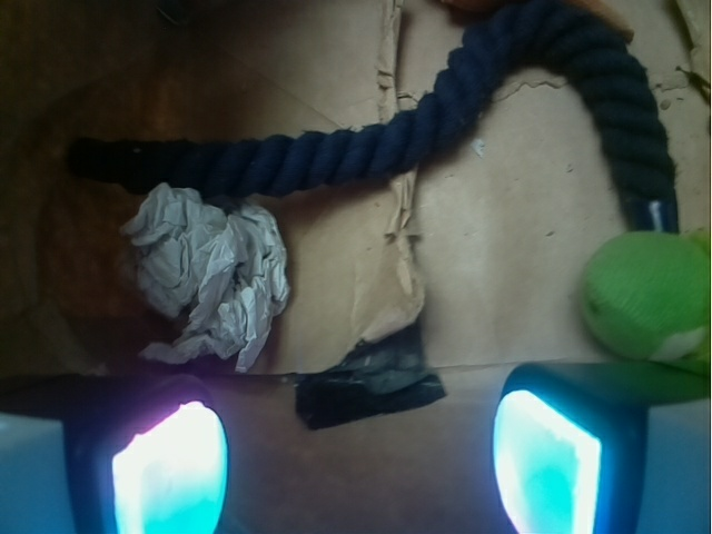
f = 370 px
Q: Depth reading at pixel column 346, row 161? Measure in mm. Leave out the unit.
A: 113
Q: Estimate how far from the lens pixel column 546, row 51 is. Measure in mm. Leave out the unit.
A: 106
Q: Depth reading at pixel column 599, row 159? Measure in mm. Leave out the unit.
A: 105
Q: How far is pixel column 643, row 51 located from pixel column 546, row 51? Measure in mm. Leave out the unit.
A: 29
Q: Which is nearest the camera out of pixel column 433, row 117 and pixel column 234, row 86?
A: pixel column 433, row 117
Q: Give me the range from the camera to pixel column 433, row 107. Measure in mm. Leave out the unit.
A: 109
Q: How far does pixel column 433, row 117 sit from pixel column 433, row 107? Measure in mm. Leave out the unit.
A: 3
